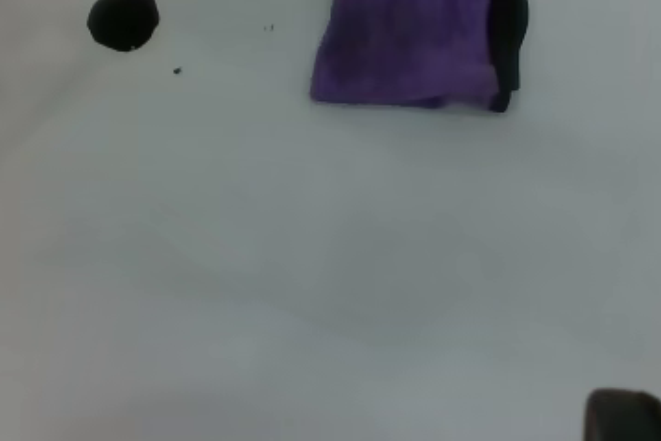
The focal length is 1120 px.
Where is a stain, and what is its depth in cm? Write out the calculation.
Location: (120, 19)
Opposite edges: (87, 20), (157, 20)
Apparent span = 157 − 87 = 70 px
Real span ≈ 3.8 cm
Distance from the camera = focal length × real span / apparent span = 1120 × 3.8 / 70 = 60.8 cm
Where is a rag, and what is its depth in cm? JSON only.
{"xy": [412, 13], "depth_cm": 58.5}
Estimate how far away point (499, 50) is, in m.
0.57
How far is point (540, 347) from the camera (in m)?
0.50
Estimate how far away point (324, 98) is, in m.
0.57
